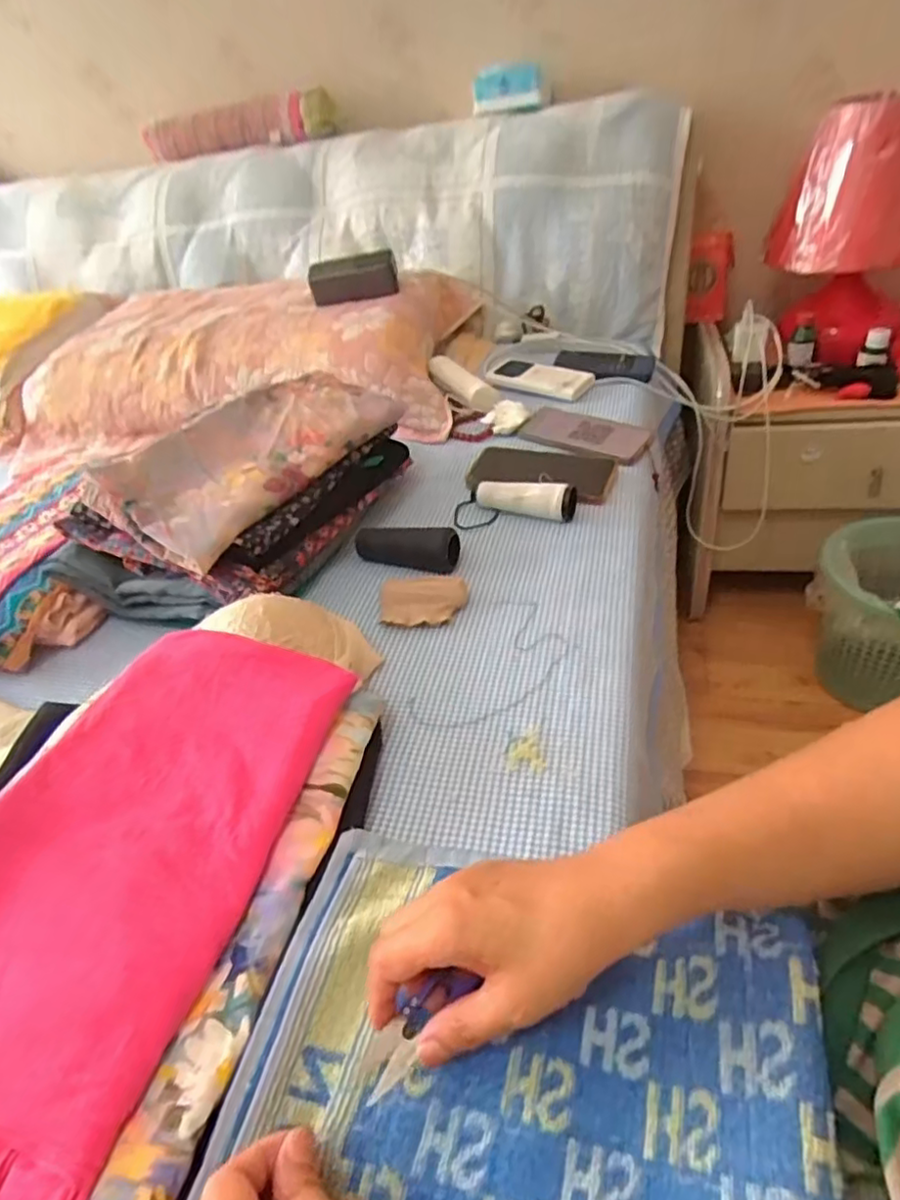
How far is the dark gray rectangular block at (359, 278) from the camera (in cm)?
96.8
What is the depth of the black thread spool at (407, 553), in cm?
64.4
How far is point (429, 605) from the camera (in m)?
0.581
